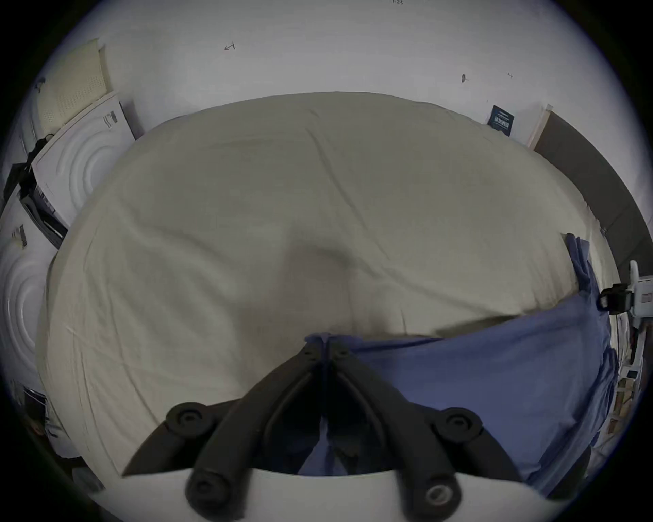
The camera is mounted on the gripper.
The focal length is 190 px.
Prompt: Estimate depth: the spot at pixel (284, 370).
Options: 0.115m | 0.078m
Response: 0.078m

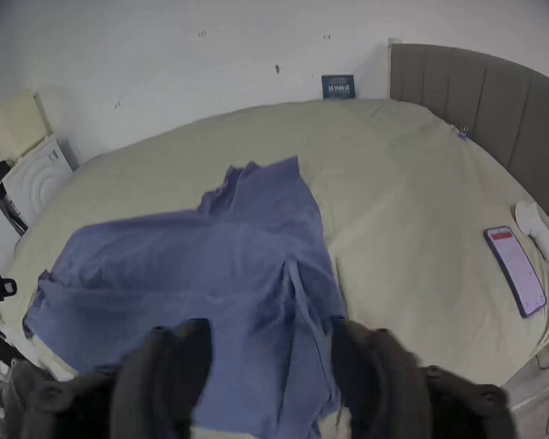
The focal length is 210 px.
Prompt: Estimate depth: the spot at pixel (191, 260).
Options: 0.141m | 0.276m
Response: 0.276m

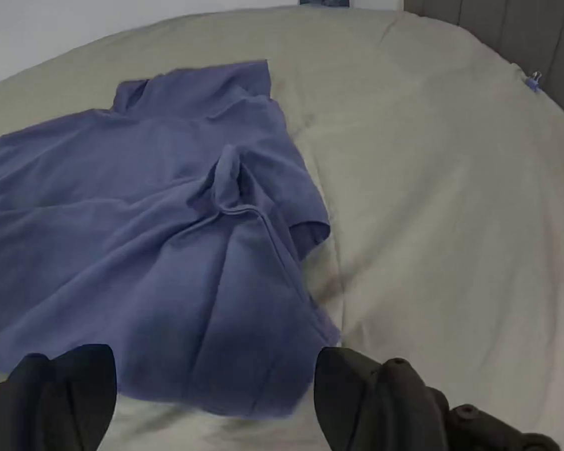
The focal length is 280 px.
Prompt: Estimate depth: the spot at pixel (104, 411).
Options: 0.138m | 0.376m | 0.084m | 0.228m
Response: 0.084m

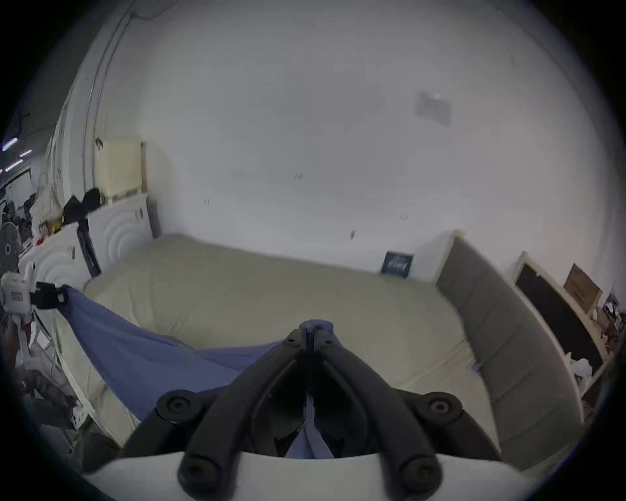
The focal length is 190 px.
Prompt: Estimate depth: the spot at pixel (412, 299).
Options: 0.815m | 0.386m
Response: 0.815m

